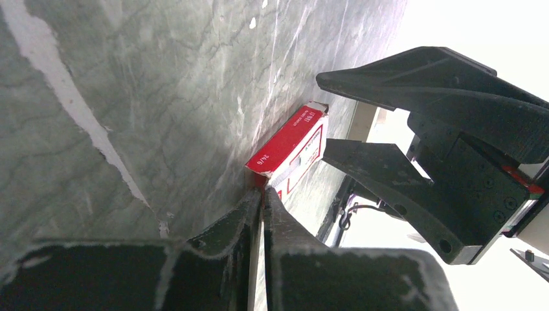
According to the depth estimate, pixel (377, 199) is 21.1 inches from the camera.
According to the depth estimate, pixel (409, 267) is 1.3 inches from the camera.
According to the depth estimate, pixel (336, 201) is 19.4 inches from the camera.
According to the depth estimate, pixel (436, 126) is 7.3 inches from the camera.
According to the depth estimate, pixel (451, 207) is 6.7 inches from the camera.
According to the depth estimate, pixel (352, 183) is 21.3 inches from the camera.
